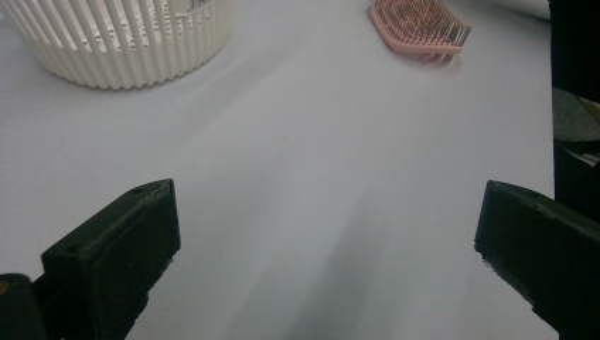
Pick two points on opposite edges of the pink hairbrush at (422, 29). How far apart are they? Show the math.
True size ≈ 9.5 cm
Endpoints: (377, 29), (470, 29)
Size in pixels = 470 - 377 = 93 px
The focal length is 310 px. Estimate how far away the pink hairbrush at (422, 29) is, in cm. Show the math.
Distance = focal length * true size / size in pixels = 310 * 9.5 / 93 = 31.7 cm
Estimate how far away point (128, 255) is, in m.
0.07
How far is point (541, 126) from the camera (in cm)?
24.7
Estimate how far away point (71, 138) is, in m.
0.18
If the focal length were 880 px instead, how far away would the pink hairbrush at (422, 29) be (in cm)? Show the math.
Distance = focal length * true size / size in pixels = 880 * 9.5 / 93 = 89.9 cm
